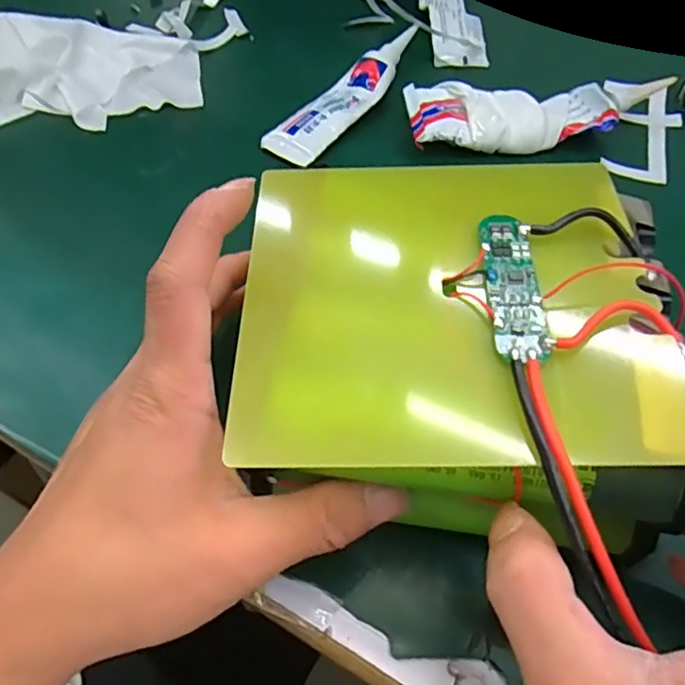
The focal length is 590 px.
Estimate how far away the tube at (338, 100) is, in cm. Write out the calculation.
Edge pixels: (266, 150), (417, 28)
Real size ≈ 12.8 cm
Apparent size = √((417 − 266)² + (150 − 28)²) = 194 px
Distance from the camera = focal length × real size ÷ apparent size = 590 × 12.8 ÷ 194 = 38.9 cm
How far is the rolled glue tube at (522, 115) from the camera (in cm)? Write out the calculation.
Edge pixels: (402, 90), (669, 86)
Real size ≈ 16.7 cm
Apparent size = √((669 − 402)² + (90 − 86)²) = 267 px
Distance from the camera = focal length × real size ÷ apparent size = 590 × 16.7 ÷ 267 = 36.9 cm
